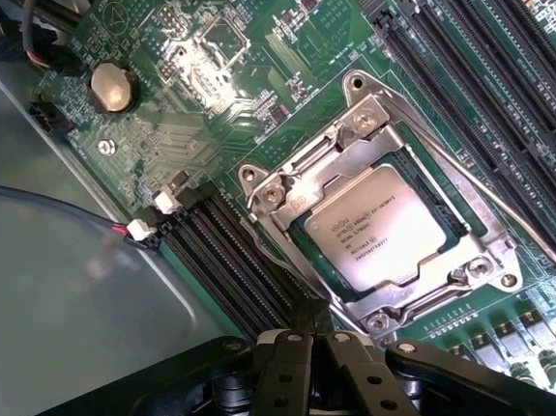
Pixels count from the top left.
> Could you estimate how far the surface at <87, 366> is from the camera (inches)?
5.2
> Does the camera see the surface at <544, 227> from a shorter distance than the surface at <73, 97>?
yes
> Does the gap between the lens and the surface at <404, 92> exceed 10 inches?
no
